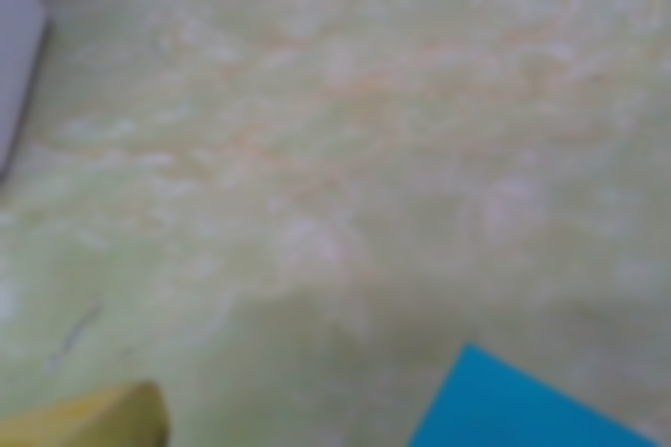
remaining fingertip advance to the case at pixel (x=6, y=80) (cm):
18.3
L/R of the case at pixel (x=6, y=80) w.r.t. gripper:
left
